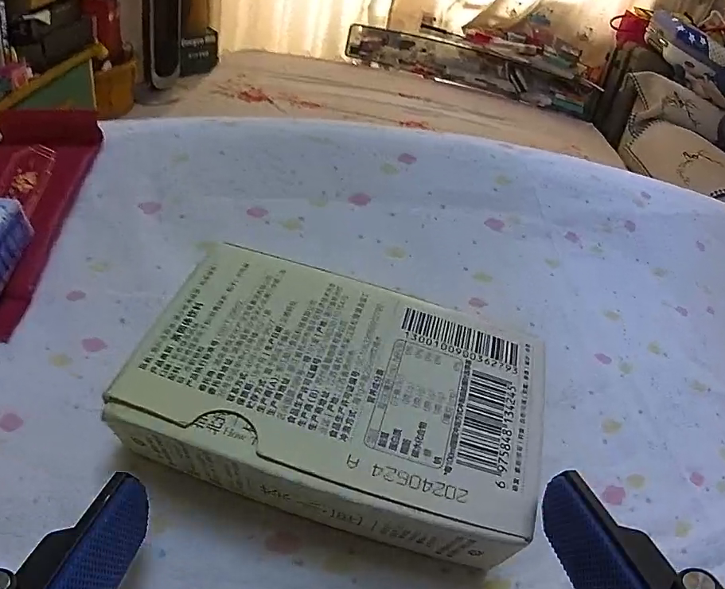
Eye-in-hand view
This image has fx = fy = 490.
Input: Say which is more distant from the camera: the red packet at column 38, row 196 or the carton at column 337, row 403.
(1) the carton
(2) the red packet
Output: 2
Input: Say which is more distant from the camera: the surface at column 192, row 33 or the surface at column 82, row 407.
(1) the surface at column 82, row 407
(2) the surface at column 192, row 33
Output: 2
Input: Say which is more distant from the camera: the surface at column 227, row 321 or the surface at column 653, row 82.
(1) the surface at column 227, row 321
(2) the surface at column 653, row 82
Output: 2
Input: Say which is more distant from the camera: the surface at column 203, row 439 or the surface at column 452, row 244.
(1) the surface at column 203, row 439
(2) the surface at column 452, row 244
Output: 2
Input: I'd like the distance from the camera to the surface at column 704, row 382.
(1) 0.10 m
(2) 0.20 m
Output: 2
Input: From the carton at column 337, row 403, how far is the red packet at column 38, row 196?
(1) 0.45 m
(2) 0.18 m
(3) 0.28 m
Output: 2
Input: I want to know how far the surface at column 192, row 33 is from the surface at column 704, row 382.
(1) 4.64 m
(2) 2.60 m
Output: 2
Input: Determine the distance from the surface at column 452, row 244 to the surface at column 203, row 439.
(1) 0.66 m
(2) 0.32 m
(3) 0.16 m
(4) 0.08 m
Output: 3
